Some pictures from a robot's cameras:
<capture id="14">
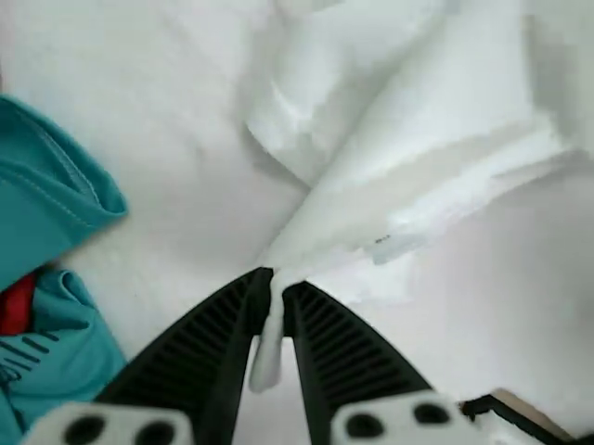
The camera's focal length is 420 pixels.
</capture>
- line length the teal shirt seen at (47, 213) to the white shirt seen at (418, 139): 6.0 inches
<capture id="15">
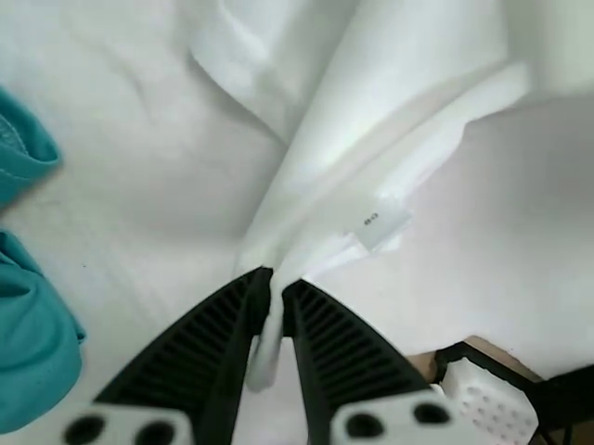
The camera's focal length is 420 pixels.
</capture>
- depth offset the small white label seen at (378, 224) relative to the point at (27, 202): -1.1 inches
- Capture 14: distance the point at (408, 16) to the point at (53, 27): 5.3 inches
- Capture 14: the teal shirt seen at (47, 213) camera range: 6.8 inches
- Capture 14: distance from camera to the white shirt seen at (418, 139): 6.1 inches
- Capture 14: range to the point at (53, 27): 6.4 inches
